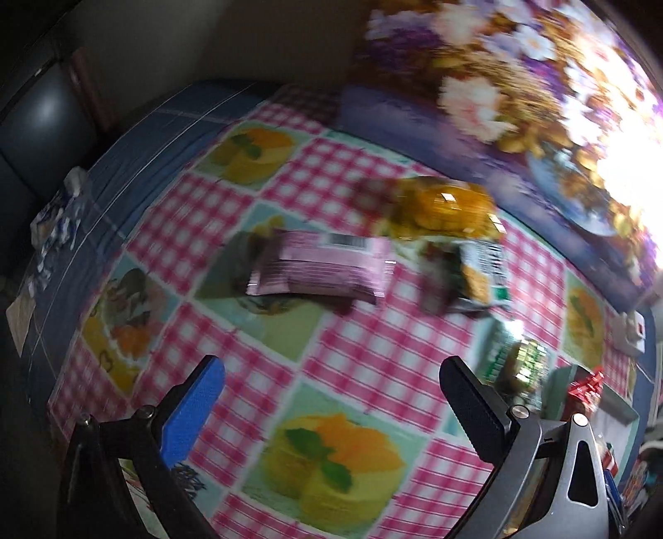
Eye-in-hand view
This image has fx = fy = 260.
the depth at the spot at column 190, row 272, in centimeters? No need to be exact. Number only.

22

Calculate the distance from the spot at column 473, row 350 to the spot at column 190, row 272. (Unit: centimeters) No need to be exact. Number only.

27

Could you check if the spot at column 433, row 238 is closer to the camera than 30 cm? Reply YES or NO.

YES.

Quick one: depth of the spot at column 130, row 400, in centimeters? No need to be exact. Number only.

17

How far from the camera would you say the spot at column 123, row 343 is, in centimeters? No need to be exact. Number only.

19

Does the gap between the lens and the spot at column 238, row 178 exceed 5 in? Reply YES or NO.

YES.

